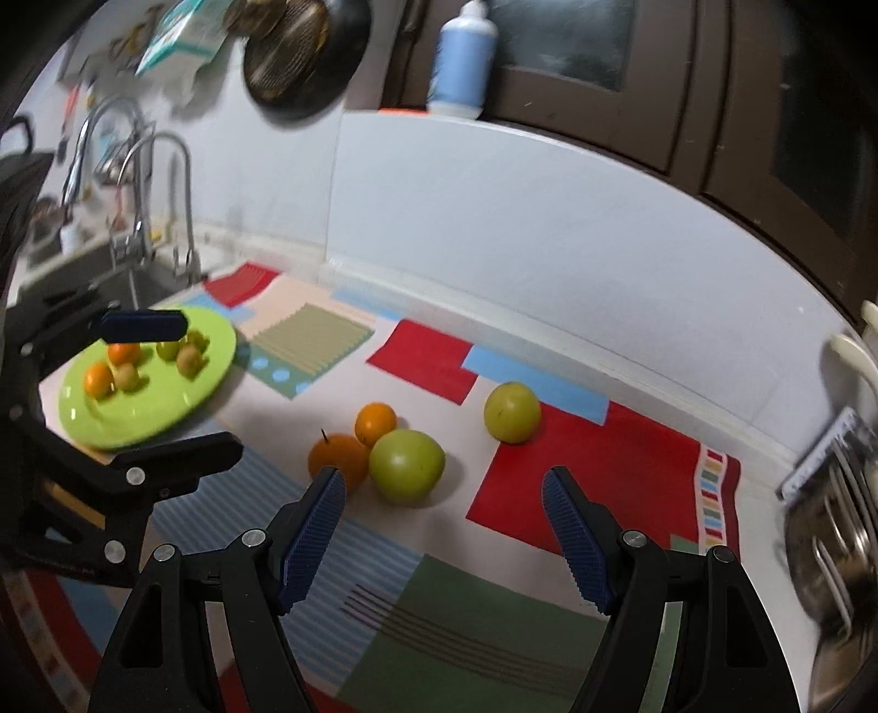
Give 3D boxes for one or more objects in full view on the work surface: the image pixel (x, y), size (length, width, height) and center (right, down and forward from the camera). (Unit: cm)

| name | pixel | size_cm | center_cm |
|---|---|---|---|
| green apple | [405, 465] | [4.3, 3.6, 4.5] | [-2.3, 7.6, 20.5] |

